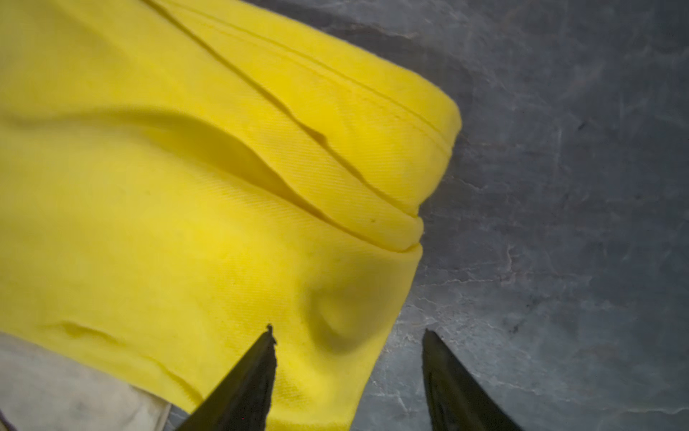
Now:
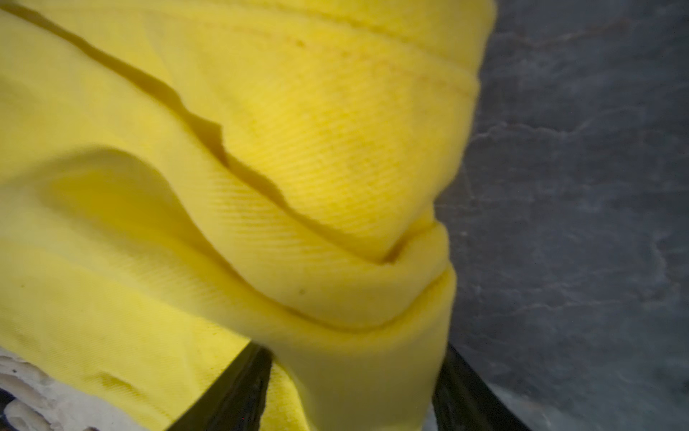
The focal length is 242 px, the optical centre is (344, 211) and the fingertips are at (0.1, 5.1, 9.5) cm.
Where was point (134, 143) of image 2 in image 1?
[231, 124]
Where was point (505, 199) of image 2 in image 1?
[447, 216]
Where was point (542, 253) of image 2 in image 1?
[461, 250]
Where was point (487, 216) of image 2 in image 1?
[437, 224]
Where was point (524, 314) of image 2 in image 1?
[448, 285]
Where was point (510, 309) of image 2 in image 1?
[441, 282]
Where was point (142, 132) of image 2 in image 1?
[248, 120]
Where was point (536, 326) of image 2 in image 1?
[453, 293]
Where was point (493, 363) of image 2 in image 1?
[427, 317]
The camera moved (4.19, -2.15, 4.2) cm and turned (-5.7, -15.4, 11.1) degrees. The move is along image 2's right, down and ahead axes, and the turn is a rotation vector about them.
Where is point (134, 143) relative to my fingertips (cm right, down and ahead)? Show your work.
Match in image 1: (231, 124)
Lens distortion: small
With the camera's turn undone = (231, 124) rotated by (5.7, 15.4, -11.1) degrees = (285, 122)
Disparity in x = 285 - 134 = 151 px
Pixels from centre = 285 - 344 = -59 px
Depth = (focal length × move right - pixels from centre × move ahead) / disparity = (242 × 4.19 - (-59) × 4.2) / 151 = (1013.98 - (-247.8)) / 151 = 1261.78 / 151 = 8.4 cm
Right of the camera ≈ -7.4 cm
Down from the camera ≈ -2.2 cm
Offset = (right, down, depth) - fingertips = (-7.4, -2.2, 8.4) - (0.1, 5.1, 9.5) = (-7.5, -7.3, -1.1) cm
Between the fingers? no
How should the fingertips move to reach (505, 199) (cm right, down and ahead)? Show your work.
Match in image 1: (447, 216)
Lens distortion: small
With the camera's turn undone = (447, 216) rotated by (5.7, 15.4, -11.1) degrees = (533, 160)
Disparity in y = 160 - 199 = -39 px
Pixels from centre = 160 - 211 = -51 px
Depth = (focal length × move down - pixels from centre × move ahead) / disparity = (242 × (-2.15) - (-51) × 4.2) / (-39) = (-520.3 - (-214.2)) / (-39) = -306.1 / (-39) = 7.8 cm
Right of the camera = (x - centre x) × depth / focal length = (505 - 344) × 7.8 / 242 = 5.2 cm
Down from the camera = (y - centre y) × depth / focal length = (199 - 211) × 7.8 / 242 = -0.4 cm
Offset = (right, down, depth) - fingertips = (5.2, -0.4, 7.8) - (0.1, 5.1, 9.5) = (5.1, -5.5, -1.7) cm
Between the fingers? no
